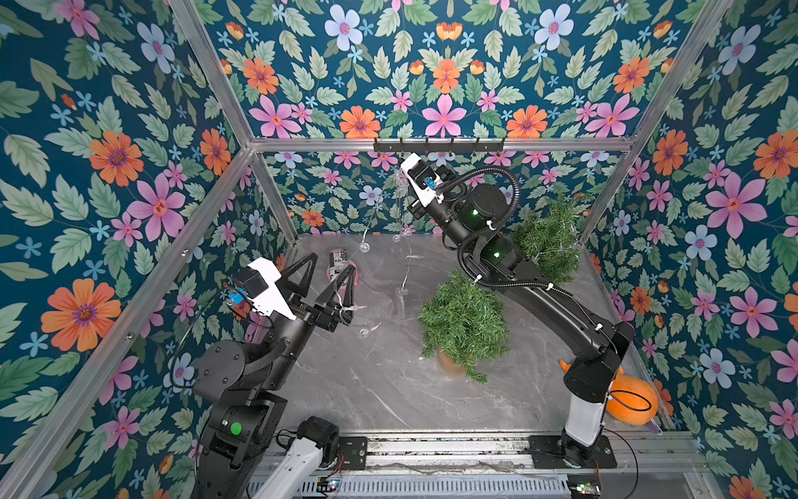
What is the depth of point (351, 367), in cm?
89.4
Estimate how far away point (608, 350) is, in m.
0.449
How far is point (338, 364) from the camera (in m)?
0.901
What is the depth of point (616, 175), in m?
1.022
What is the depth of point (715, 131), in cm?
71.1
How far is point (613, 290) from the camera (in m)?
1.089
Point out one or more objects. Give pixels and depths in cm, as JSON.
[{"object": "black hook rail", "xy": [401, 148], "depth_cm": 93.3}]
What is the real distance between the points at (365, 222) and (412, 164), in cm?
77.2
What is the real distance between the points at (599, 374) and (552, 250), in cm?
42.0
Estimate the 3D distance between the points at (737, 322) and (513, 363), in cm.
50.9
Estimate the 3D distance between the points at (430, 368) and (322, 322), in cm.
54.0
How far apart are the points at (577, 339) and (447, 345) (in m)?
0.283
